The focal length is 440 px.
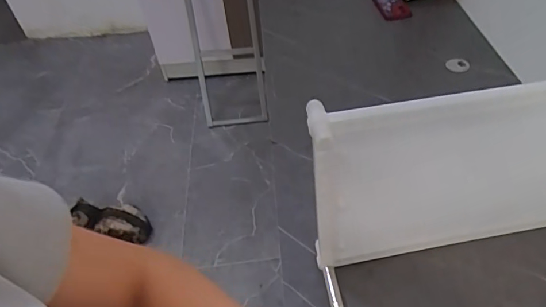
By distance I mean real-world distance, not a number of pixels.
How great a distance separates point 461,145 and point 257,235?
3.750 ft

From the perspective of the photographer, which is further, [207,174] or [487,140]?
[207,174]

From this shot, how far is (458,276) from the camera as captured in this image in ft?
2.129

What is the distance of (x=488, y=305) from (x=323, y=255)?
259 millimetres

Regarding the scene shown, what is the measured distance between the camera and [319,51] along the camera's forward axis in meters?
1.272

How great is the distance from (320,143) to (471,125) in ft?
0.638

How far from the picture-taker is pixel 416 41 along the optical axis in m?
1.218

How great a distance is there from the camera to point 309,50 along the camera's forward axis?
1.275 m

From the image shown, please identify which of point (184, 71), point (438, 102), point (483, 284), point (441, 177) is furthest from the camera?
point (184, 71)

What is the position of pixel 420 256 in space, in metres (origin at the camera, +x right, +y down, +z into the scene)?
(0.239, 0.168, 0.680)

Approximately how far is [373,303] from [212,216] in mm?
1141

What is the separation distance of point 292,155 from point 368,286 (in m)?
0.306

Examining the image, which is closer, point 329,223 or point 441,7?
point 329,223

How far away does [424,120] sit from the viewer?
0.513 metres

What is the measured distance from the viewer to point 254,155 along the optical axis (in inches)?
74.07

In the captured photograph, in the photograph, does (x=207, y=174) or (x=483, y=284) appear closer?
(x=483, y=284)

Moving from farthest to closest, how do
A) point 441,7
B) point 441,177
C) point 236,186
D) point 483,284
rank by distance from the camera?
point 236,186 > point 441,7 > point 483,284 > point 441,177

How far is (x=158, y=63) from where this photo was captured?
2.323 m

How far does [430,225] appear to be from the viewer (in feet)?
2.103

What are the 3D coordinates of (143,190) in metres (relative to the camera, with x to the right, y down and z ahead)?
(-0.513, 0.154, 1.841)

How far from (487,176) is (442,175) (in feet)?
0.229

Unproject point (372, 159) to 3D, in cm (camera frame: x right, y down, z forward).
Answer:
(12.4, 0.7, 53.5)

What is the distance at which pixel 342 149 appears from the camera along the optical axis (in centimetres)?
51.0
